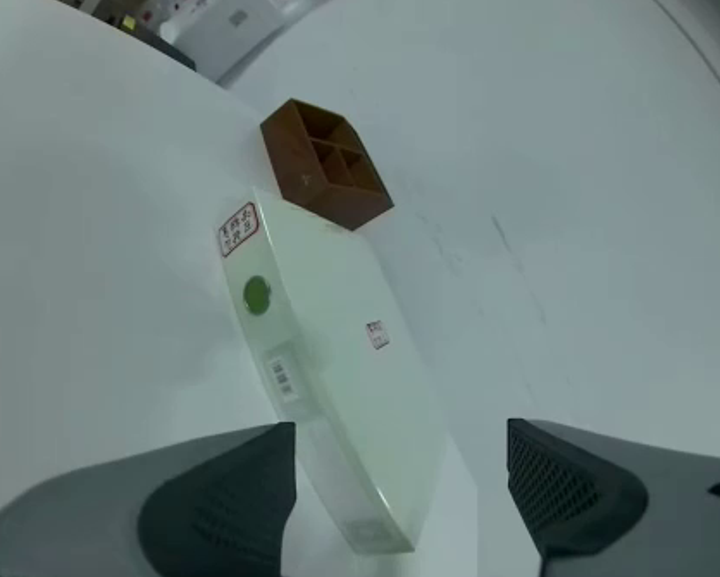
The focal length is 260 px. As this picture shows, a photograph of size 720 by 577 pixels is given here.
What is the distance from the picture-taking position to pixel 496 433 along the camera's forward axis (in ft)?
1.96

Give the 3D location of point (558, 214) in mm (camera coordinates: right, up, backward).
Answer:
(469, 185, -502)

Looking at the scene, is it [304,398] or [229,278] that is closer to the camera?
[304,398]

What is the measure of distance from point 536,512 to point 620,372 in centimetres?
76.1

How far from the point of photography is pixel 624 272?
446 mm

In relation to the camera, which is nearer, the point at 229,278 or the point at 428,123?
the point at 229,278

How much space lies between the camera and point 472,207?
1.905ft

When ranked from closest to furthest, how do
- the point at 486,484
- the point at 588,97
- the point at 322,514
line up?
1. the point at 322,514
2. the point at 588,97
3. the point at 486,484

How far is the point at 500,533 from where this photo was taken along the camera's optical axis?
1.988 ft

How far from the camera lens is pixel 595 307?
0.48m

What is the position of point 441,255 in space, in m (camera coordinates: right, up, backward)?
(0.201, 0.083, -0.619)

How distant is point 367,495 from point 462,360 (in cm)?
54.1

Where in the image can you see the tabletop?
(38, 238)

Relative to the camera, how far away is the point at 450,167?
0.59m

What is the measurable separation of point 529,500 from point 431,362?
2.044 ft

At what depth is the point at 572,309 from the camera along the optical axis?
0.51 meters

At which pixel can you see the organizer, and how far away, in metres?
(329, 166), 0.369 metres

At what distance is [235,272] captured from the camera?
193 millimetres

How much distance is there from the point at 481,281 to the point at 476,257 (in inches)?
2.40
